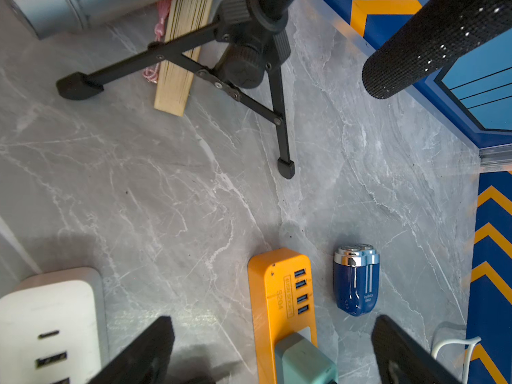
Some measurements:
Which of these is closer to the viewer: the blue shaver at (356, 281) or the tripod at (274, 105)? Looks like the tripod.
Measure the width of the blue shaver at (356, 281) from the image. Around 5.3 cm, I'd say.
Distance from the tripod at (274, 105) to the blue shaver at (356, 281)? About 18.6 cm apart.
